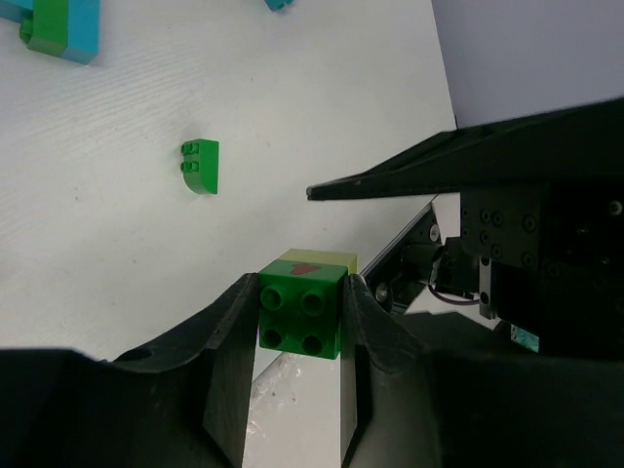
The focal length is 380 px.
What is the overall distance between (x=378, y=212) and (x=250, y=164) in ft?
0.749

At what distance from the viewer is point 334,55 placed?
1.528ft

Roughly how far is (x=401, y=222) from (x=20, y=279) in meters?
0.481

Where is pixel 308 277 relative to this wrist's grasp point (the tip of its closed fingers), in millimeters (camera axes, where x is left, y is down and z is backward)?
(-6, -4, 14)

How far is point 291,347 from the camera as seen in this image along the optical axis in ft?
0.464

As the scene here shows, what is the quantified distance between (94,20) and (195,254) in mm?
202

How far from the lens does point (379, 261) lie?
55.5cm

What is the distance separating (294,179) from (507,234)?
12.11 inches

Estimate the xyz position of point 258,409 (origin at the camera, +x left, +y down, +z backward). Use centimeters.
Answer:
(5.7, 19.6, -43.8)

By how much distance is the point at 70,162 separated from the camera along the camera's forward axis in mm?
290

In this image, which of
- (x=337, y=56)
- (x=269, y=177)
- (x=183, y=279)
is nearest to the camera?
(x=183, y=279)

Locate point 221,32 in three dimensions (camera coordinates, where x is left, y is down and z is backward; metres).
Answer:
(0.083, -0.199, -0.363)

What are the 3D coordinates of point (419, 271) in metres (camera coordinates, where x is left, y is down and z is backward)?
(-0.165, 0.047, -0.565)

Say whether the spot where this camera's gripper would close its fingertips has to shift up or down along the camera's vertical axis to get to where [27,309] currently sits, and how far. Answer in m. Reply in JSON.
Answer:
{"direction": "down", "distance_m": 0.035}

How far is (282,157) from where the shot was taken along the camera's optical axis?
427 millimetres

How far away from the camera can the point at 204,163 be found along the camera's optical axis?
331 mm

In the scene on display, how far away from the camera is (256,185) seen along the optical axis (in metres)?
0.408

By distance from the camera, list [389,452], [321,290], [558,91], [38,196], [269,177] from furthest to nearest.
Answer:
[558,91], [269,177], [38,196], [321,290], [389,452]

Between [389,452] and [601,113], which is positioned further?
[601,113]

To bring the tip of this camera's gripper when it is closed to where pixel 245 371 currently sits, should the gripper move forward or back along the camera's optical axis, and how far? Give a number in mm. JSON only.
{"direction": "back", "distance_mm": 28}

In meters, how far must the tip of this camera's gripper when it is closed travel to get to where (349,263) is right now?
0.024

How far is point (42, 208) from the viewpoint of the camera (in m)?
0.281

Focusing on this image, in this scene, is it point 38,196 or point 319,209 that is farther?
point 319,209

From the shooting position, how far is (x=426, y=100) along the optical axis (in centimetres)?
61.3

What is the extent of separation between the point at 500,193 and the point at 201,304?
0.299 meters

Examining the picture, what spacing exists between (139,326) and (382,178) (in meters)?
0.282

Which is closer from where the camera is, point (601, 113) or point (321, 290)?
point (601, 113)
